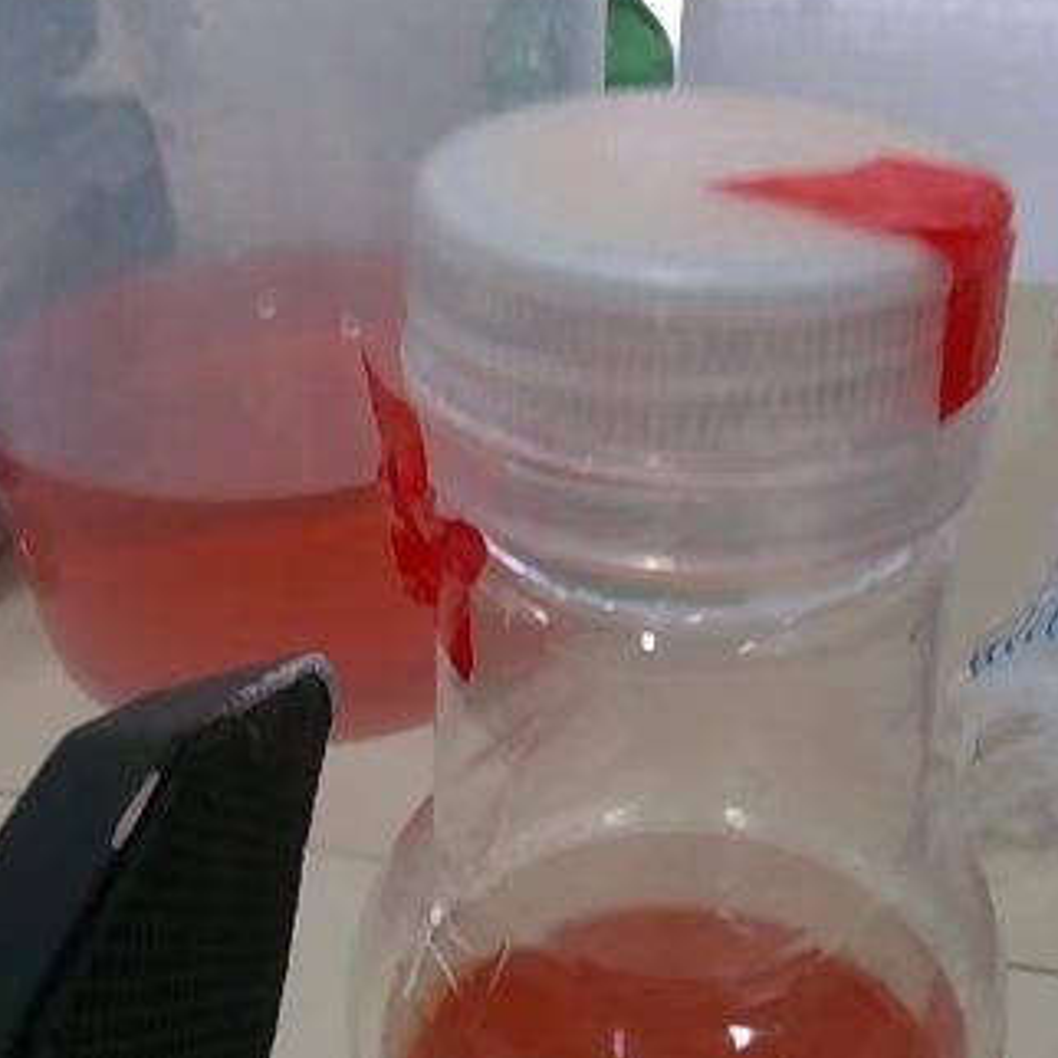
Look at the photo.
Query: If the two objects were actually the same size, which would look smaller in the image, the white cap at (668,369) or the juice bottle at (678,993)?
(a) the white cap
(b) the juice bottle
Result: (b) the juice bottle
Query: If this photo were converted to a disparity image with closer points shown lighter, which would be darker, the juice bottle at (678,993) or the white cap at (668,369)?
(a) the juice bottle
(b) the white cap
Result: (a) the juice bottle
